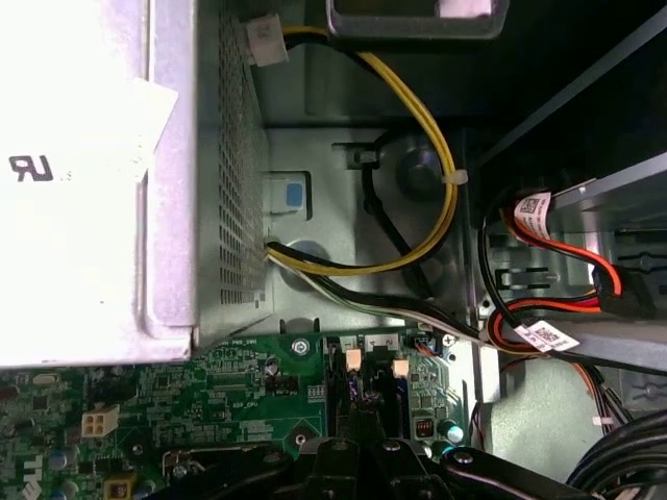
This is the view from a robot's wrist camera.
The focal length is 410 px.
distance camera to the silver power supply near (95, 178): 6.1cm.
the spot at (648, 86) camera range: 11.2cm.
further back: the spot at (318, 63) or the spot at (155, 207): The spot at (318, 63).
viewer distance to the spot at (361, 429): 11.8cm.
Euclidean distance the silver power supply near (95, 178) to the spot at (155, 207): 1.0cm.
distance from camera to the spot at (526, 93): 18.3cm.
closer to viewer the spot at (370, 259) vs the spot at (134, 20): The spot at (134, 20).
